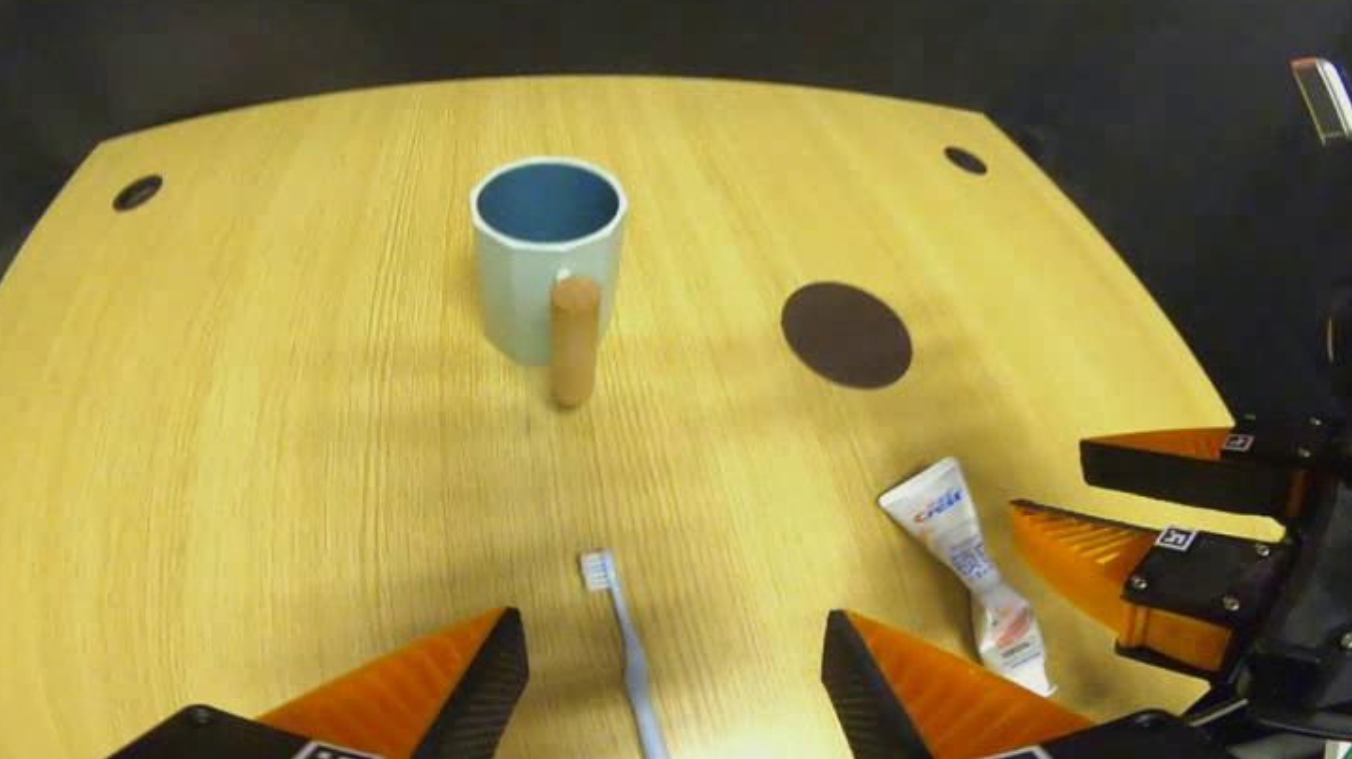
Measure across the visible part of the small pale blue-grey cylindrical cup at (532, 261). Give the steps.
Physical size ~ 6.8 cm
Edges: (476, 261), (618, 261)
Size in pixels = 618 - 476 = 142 px
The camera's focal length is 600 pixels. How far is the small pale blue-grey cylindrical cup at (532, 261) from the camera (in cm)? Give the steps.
Depth = focal length * physical size / size in pixels = 600 * 6.8 / 142 = 28.7 cm
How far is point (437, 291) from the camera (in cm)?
34.8
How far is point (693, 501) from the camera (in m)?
0.294
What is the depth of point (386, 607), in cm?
23.7
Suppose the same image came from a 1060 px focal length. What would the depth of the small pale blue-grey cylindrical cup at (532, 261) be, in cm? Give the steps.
Depth = focal length * physical size / size in pixels = 1060 * 6.8 / 142 = 50.8 cm
